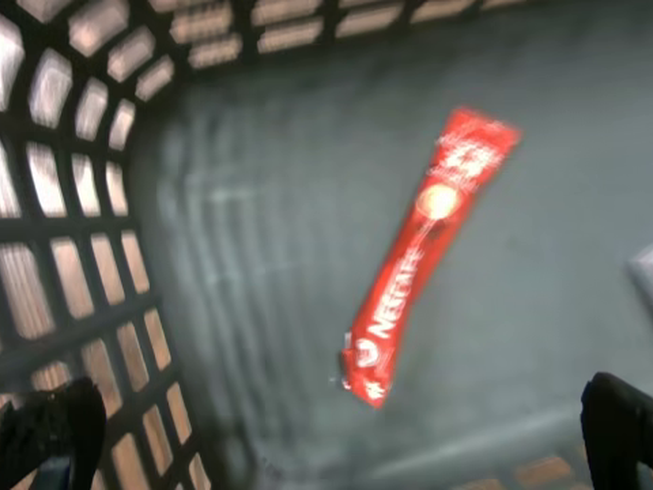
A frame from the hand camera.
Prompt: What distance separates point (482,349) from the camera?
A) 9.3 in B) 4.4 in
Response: A

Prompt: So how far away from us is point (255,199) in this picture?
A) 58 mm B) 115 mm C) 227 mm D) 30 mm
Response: C

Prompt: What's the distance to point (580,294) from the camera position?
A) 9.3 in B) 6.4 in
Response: A

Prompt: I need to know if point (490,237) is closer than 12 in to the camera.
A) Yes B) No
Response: A

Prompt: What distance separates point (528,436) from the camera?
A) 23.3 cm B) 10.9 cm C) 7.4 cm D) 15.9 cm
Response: A

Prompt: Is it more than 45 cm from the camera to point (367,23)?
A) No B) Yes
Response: A

